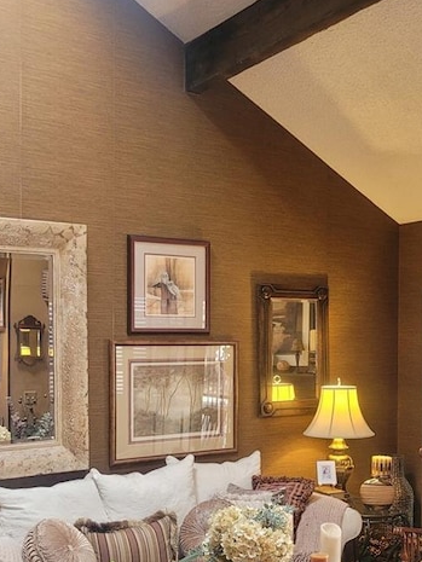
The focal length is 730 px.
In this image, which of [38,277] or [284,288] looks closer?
[38,277]

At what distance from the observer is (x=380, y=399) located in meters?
5.29

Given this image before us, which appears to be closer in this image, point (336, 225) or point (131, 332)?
point (131, 332)

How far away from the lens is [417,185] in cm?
493

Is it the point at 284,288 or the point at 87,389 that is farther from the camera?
the point at 284,288

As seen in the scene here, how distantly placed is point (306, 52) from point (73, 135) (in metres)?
1.39

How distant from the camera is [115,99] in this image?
4360mm

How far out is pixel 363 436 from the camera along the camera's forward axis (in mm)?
4595

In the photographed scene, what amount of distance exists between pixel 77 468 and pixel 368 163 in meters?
2.71

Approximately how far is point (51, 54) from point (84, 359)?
1649 mm

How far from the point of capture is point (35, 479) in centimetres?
396

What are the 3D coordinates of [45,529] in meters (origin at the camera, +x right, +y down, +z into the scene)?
(-0.77, 1.15, 3.38)

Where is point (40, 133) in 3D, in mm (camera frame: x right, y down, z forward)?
(-900, -775, 4100)

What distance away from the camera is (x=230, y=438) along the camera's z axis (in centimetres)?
460

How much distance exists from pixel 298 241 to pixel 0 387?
2201 millimetres

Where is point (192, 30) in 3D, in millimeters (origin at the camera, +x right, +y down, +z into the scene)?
(-96, -1451, 4482)

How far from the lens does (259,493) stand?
13.3 ft

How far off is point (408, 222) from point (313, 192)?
83 centimetres

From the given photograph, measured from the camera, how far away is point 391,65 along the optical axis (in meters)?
4.04

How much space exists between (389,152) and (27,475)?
2.95 meters

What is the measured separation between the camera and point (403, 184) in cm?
500
